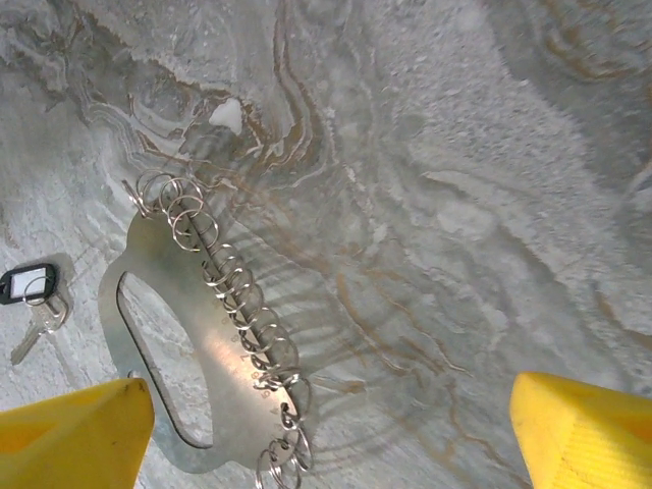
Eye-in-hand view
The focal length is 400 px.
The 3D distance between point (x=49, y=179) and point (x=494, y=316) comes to 27 cm.
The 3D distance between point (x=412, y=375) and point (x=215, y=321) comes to 10 cm.
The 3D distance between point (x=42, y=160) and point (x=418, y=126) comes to 23 cm.
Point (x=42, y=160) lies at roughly 25 cm from the camera.
